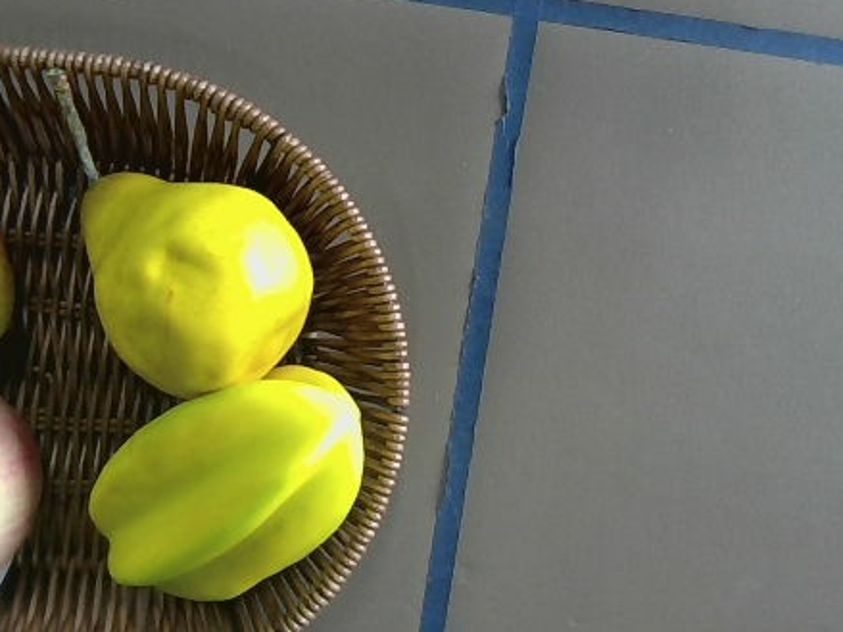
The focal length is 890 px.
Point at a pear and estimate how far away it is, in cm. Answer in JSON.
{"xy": [196, 279], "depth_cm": 26.8}
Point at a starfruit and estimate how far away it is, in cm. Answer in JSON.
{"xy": [229, 481], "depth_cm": 27.9}
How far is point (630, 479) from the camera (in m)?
0.361
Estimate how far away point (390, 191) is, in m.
0.352
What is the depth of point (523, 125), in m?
0.352
